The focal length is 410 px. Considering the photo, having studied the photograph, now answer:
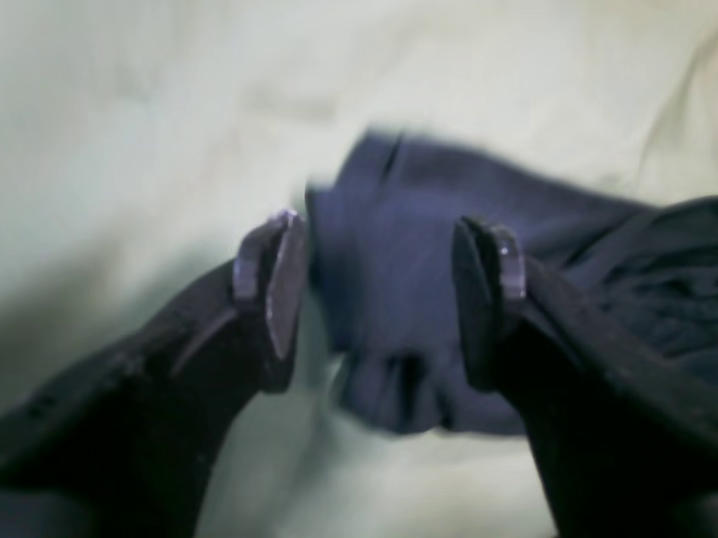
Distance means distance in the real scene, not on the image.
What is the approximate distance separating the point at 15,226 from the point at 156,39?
0.11m

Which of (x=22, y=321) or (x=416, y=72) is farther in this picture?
(x=416, y=72)

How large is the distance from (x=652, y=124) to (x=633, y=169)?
64 millimetres

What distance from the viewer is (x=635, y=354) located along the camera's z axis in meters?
0.06

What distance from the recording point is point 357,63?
0.25 meters

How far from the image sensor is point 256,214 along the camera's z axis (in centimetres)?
20.2

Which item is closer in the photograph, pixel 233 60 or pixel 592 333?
pixel 592 333

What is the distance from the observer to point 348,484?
186 mm

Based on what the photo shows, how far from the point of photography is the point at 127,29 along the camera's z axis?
20.2 centimetres

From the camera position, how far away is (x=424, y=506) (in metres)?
0.20

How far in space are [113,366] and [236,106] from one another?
0.593ft

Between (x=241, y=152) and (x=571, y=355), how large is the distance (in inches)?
7.31

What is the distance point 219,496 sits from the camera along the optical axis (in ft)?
0.56

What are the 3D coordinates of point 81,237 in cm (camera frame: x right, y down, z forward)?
(-11.2, -1.3, 17.1)

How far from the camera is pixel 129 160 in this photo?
187 millimetres

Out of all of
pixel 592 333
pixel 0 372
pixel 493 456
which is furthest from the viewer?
pixel 493 456

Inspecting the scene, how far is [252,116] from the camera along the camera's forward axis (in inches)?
8.47

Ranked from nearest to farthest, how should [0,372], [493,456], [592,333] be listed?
1. [592,333]
2. [0,372]
3. [493,456]

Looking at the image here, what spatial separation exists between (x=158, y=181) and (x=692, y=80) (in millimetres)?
485

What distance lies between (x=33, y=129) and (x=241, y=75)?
0.313 feet

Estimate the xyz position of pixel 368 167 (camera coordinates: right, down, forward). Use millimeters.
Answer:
(6, -56, 226)

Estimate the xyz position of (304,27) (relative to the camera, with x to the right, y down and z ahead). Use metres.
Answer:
(-0.032, -0.142, 0.242)
